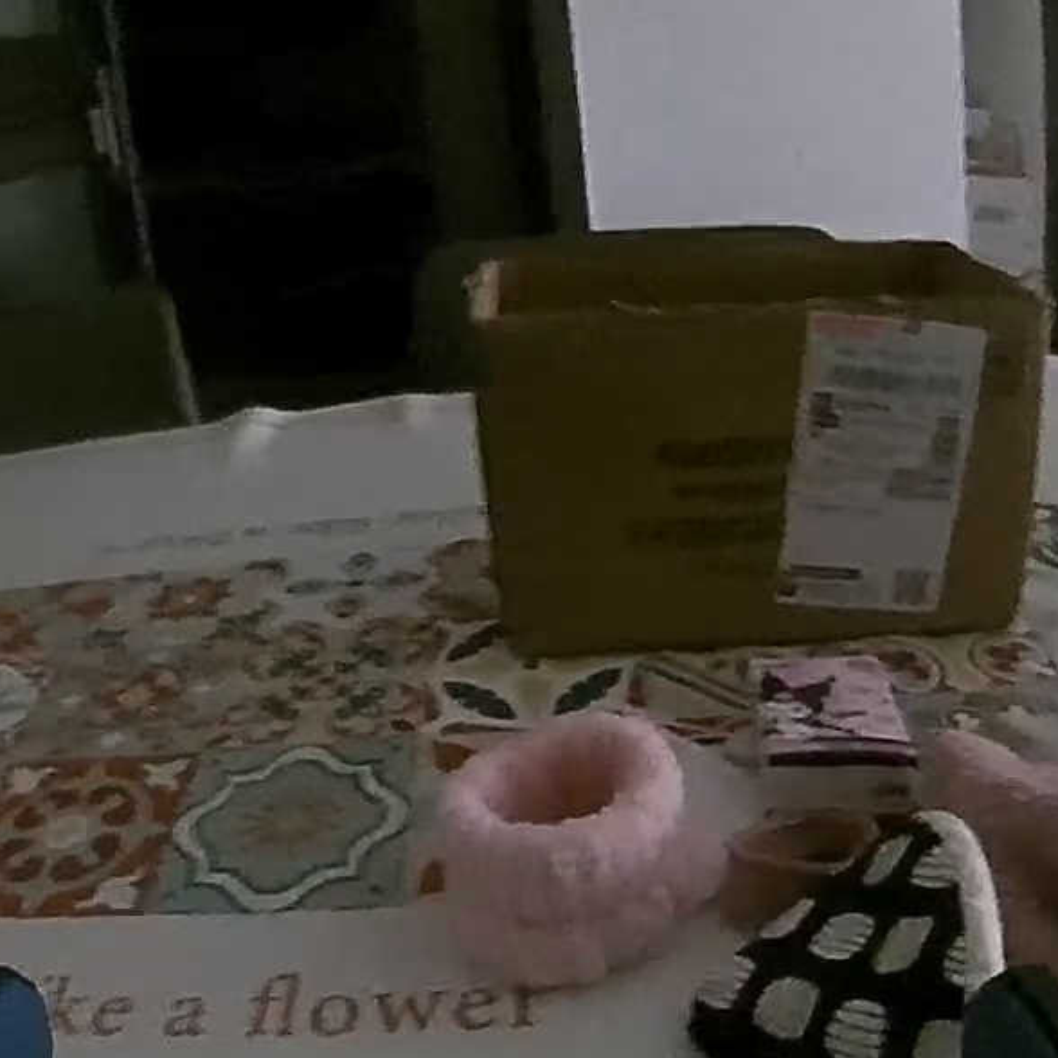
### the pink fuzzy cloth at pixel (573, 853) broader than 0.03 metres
yes

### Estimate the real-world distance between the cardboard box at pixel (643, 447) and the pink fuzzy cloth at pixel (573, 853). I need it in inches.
roughly 7.6 inches

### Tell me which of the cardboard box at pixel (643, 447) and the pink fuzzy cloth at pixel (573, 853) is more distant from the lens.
the cardboard box

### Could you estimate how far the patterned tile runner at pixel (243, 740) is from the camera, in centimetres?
roughly 44.8 centimetres

